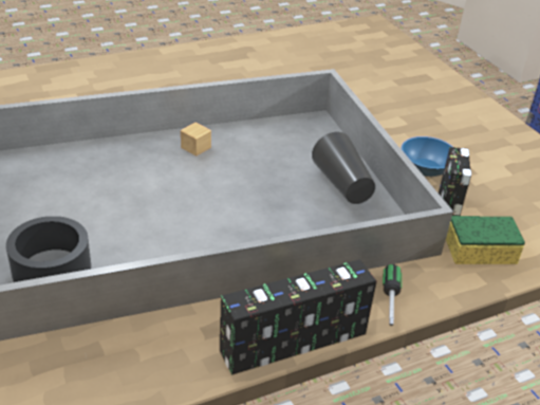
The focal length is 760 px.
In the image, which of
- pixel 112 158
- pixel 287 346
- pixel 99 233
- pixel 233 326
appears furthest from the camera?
pixel 112 158

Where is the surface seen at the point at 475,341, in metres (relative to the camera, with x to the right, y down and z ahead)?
(0.564, 0.381, 2.075)

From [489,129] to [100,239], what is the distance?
2.270 ft

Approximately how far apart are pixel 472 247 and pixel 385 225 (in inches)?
5.19

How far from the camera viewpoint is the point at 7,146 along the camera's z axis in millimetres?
1154

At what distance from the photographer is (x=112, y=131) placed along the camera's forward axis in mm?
1199

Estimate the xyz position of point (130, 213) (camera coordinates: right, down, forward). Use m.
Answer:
(-0.194, 0.015, 1.054)

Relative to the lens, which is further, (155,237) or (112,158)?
(112,158)

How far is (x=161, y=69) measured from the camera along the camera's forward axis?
55.06 inches

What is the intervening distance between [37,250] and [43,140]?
25.5cm

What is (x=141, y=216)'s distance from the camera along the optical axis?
105.0 cm

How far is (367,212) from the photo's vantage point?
1.090 metres

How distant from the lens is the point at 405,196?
1.082 metres

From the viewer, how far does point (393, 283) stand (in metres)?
0.943

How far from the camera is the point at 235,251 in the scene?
0.897 m

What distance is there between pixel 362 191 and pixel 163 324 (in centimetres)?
35.3
